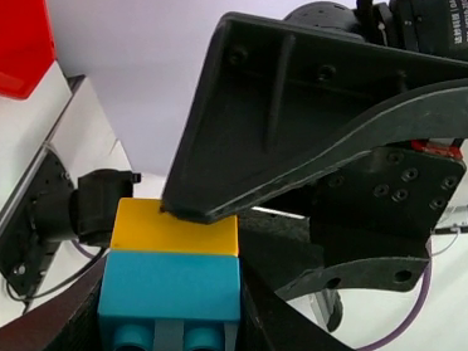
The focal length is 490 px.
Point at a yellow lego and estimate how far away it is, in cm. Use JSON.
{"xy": [142, 229], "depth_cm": 12.2}
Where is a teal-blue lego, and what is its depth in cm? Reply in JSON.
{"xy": [167, 311], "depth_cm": 10.5}
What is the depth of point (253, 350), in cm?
9.0
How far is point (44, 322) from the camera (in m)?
0.09
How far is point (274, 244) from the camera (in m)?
0.18
